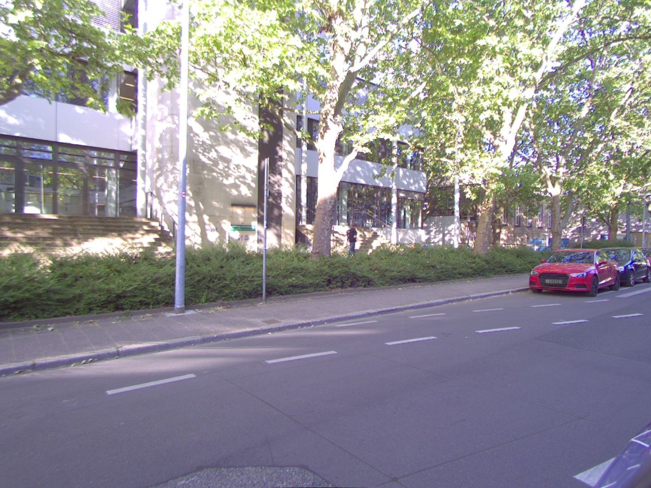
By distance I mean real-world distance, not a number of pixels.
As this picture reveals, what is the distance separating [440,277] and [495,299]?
3150 millimetres

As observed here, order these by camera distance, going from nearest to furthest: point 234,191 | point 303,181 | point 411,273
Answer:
point 411,273
point 234,191
point 303,181

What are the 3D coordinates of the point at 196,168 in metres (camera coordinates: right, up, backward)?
(-5.33, 3.01, -16.55)

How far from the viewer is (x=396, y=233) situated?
26332mm

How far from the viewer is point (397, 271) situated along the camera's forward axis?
500 inches

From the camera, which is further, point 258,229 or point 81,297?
point 258,229

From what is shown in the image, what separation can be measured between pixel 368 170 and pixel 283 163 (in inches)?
473

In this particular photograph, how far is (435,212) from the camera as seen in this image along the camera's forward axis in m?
49.7

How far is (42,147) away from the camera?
2110cm

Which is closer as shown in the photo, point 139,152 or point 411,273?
point 411,273

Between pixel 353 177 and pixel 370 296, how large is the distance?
19597mm

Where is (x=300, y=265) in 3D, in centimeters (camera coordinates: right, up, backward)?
(-65, -54, -1063)

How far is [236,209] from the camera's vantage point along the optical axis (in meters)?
17.8

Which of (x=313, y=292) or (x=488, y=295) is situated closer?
(x=313, y=292)

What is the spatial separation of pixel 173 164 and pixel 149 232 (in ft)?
9.97

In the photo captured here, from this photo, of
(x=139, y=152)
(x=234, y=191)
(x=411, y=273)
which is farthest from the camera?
(x=234, y=191)

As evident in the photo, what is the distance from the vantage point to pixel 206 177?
1686 cm

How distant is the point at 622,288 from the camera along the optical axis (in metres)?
13.9

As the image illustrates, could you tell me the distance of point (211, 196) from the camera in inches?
670

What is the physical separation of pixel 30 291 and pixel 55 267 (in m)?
1.37

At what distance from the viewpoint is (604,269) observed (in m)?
12.8

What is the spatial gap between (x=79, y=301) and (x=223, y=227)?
406 inches

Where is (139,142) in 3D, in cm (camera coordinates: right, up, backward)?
(-747, 389, -1604)
